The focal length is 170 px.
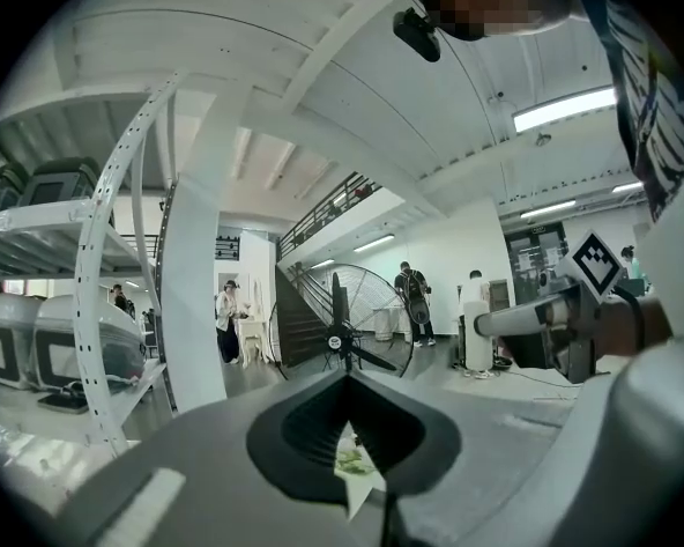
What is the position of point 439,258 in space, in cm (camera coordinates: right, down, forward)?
(189.2, -30.8, 313.4)

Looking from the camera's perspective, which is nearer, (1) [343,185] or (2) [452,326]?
(2) [452,326]

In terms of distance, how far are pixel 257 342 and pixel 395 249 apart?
3.439 metres

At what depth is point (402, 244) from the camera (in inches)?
146.04

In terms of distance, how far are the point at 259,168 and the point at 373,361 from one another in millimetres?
7059

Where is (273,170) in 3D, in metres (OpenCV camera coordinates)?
(-2.526, -3.822, 5.764)

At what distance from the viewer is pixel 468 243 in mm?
2760

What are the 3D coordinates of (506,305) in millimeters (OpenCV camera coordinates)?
(2697, 494, 2194)

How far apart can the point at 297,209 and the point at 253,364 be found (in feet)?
20.812

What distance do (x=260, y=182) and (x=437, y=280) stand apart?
704.9 centimetres

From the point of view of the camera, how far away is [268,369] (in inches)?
94.06

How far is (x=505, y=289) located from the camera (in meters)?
2.236

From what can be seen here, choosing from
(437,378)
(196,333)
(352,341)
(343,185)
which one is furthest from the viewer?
(343,185)

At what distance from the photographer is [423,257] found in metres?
3.375

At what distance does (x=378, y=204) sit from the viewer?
2.819 m

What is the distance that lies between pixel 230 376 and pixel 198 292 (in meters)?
2.284

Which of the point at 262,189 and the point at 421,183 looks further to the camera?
the point at 262,189

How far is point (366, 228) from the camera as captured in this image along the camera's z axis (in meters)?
3.444

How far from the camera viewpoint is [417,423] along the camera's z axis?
49 millimetres

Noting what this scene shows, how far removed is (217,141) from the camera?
718 millimetres

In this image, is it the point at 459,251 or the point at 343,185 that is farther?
the point at 343,185

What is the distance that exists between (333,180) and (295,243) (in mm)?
2861

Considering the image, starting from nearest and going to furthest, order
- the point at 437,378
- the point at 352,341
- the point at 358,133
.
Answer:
1. the point at 352,341
2. the point at 358,133
3. the point at 437,378
